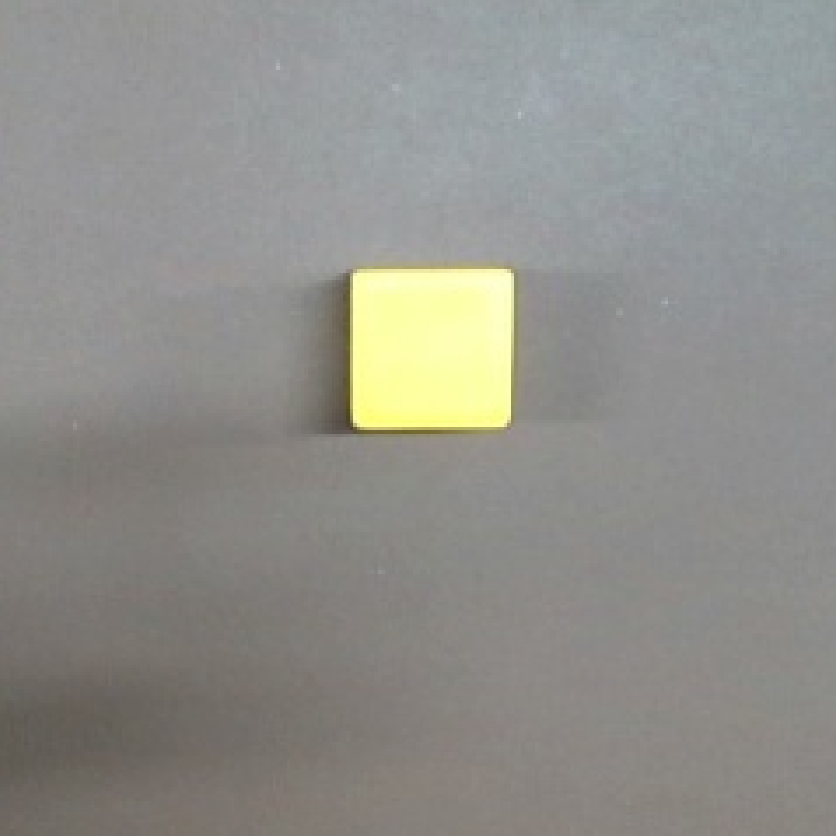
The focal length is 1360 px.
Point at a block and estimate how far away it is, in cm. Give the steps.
Location: (435, 330)
Endpoints: (351, 348), (512, 348)
Size in the image = 512 − 351 = 161 px
Physical size ≈ 5.3 cm
Depth = focal length × physical size / size in the image = 1360 × 5.3 / 161 = 44.8 cm
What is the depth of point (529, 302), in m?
0.467
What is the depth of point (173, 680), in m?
0.500
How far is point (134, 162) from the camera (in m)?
0.459
